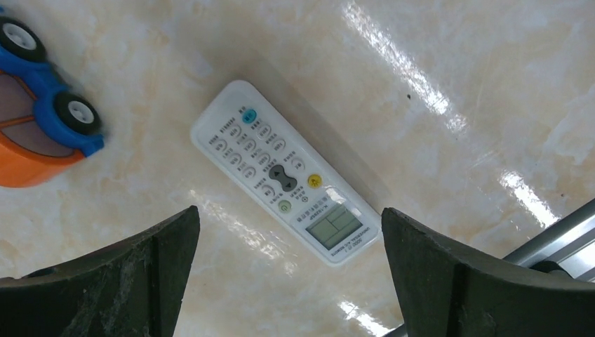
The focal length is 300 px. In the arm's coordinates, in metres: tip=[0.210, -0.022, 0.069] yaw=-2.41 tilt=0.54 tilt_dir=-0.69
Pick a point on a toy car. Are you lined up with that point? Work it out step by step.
Toy car: pixel (50, 122)
Where the gripper would land: (295, 185)
Offset right in the picture ≈ -0.135 m
Offset up in the picture ≈ 0.038 m
Picture right, in the arm's axes = (cos(yaw), sin(yaw)) = (cos(-2.41), sin(-2.41)) = (-0.744, -0.668)
Picture up, in the arm's axes = (-sin(yaw), cos(yaw)) = (0.668, -0.744)
Move = offset right · picture right + offset up · picture up = -0.135 · (-0.744, -0.668) + 0.038 · (0.668, -0.744) = (0.126, 0.062) m
Goal = tip + move = (0.210, -0.022) + (0.126, 0.062) = (0.336, 0.040) m
Length of the move = √(0.126² + 0.062²) = 0.140 m
Lined up (within 0.02 m)? 0.140 ≥ 0.02, so no
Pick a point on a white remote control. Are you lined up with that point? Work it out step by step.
White remote control: pixel (242, 133)
Where the gripper would land: (295, 185)
Offset right in the picture ≈ -0.031 m
Offset up in the picture ≈ 0.032 m
Picture right, in the arm's axes = (cos(yaw), sin(yaw)) = (cos(-2.41), sin(-2.41)) = (-0.744, -0.668)
Picture up, in the arm's axes = (-sin(yaw), cos(yaw)) = (0.668, -0.744)
Move = offset right · picture right + offset up · picture up = -0.031 · (-0.744, -0.668) + 0.032 · (0.668, -0.744) = (0.044, -0.003) m
Goal = tip + move = (0.210, -0.022) + (0.044, -0.003) = (0.254, -0.025) m
Length of the move = √(0.044² + (-0.003)²) = 0.044 m
Lined up (within 0.02 m)? 0.044 ≥ 0.02, so no
